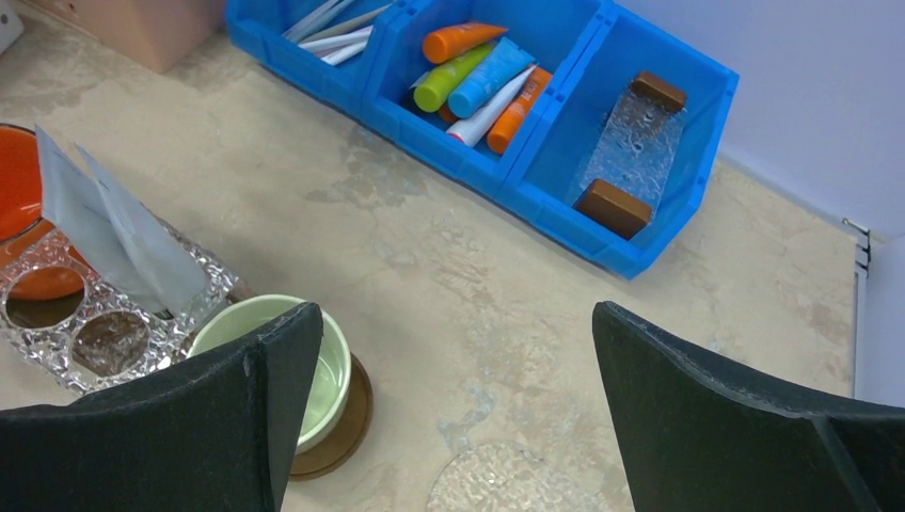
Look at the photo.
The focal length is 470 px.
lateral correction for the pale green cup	left
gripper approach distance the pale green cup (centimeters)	6.3
